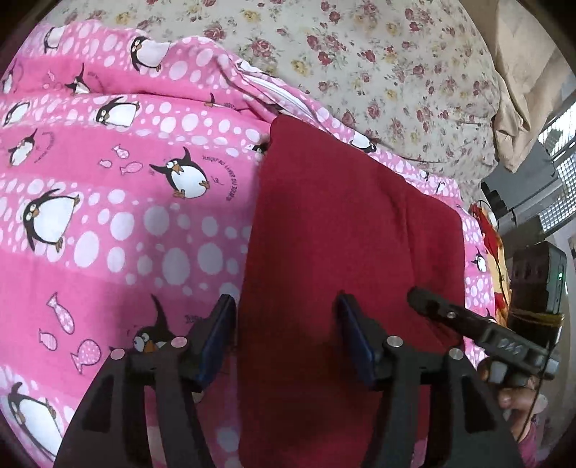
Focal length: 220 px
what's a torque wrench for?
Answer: It tightens a bolt or nut to a set torque so it isn't too loose or too tight.
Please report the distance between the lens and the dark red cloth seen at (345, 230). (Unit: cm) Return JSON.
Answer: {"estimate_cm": 13.9}
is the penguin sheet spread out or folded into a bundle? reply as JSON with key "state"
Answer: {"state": "spread out"}
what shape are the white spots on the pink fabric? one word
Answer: Round
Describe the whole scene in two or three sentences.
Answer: A dark red, puffy fabric item lies on a pink sheet printed with penguins, fish and white spots. A cream floral fabric is behind it along the top. Black gripper parts reach in from the bottom and the right.
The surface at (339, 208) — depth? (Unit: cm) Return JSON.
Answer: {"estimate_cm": 14.4}
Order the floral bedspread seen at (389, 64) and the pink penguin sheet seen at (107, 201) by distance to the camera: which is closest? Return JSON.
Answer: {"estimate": "pink penguin sheet"}
